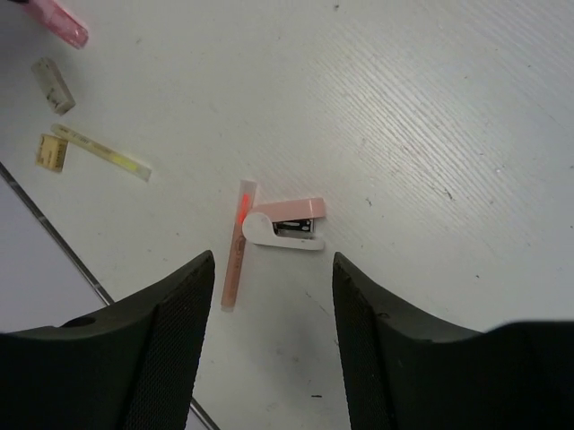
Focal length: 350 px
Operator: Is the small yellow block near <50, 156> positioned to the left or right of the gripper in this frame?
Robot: Left, judging by the image.
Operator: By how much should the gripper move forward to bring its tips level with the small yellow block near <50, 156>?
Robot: About 0.187 metres, forward only.
